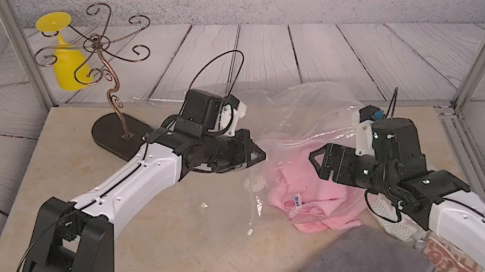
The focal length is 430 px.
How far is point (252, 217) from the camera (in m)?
0.83
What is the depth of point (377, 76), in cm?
121.3
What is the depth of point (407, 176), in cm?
64.5
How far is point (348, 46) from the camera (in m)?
1.13
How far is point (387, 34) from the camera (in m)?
1.10
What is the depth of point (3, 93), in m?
1.04
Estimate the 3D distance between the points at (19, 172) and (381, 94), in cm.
100.8
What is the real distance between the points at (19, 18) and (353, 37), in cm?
83.4
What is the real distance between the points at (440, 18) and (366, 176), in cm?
58.1
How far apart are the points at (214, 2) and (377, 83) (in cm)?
52.4
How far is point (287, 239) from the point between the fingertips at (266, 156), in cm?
21.5
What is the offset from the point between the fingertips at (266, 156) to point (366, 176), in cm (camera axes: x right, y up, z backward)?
15.3, -2.5, 15.8
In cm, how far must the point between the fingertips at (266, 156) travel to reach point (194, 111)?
22.4
